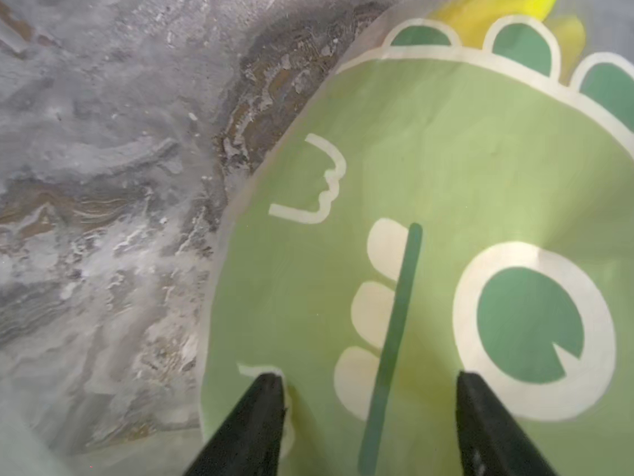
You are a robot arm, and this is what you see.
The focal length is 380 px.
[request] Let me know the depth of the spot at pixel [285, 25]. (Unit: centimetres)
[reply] Maybe 16.9 cm.
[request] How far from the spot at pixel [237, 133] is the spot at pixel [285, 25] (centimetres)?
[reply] About 5.2 cm apart.
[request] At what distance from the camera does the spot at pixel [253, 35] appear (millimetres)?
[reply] Its depth is about 168 mm.
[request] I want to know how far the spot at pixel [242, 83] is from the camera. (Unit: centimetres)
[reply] Its depth is about 17.2 cm.
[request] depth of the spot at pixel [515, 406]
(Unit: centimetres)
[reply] The spot at pixel [515, 406] sits about 11.9 cm away.
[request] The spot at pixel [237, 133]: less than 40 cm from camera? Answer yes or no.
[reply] yes
